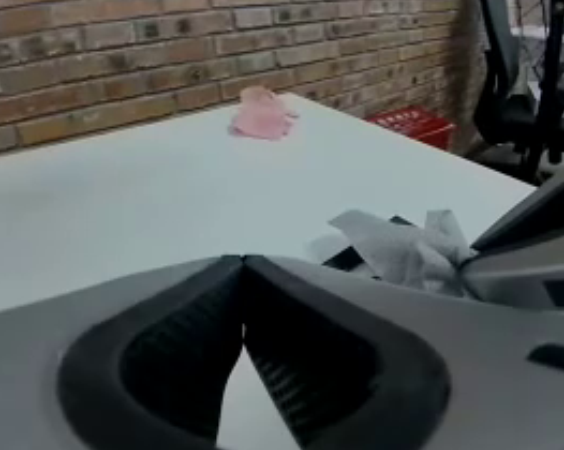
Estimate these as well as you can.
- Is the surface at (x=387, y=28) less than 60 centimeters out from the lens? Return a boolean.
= false
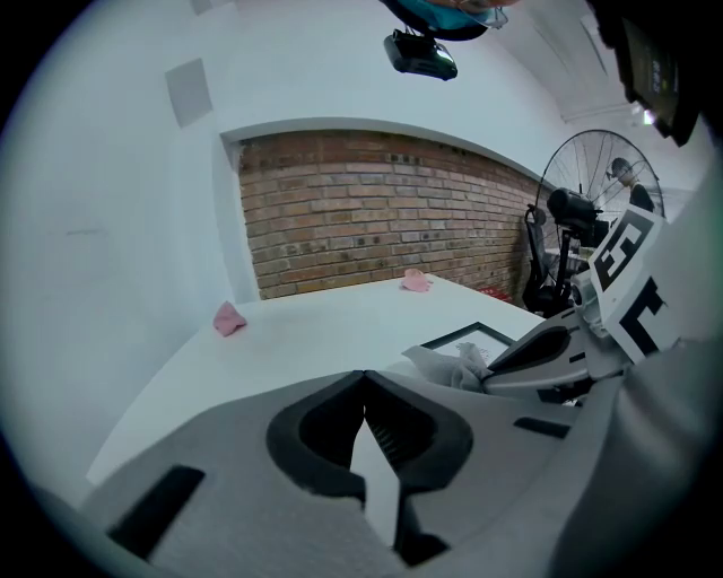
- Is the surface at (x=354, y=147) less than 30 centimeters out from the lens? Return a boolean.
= false
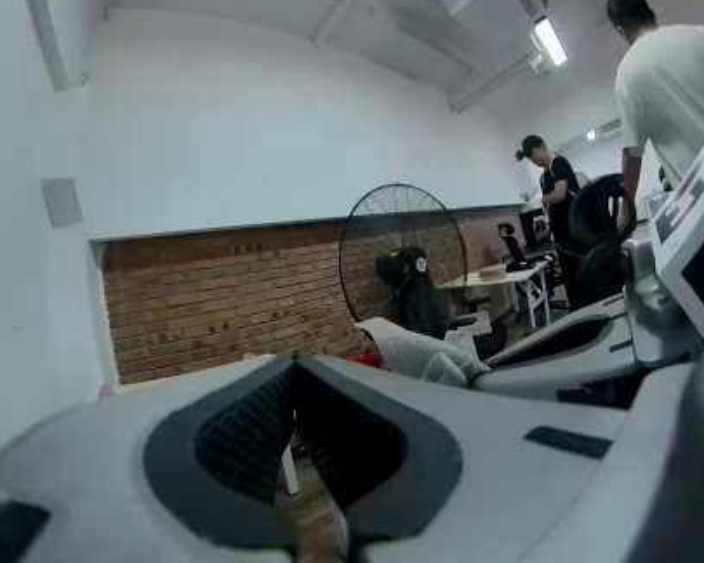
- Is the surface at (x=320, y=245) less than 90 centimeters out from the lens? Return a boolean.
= false
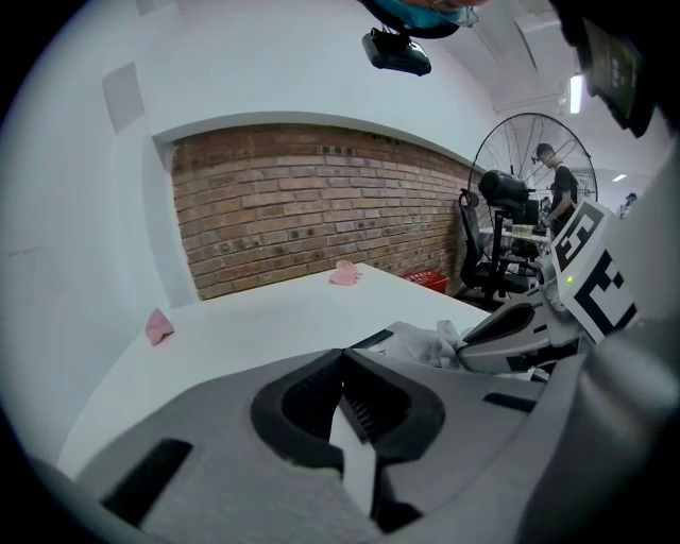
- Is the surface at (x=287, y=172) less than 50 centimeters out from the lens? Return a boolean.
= false
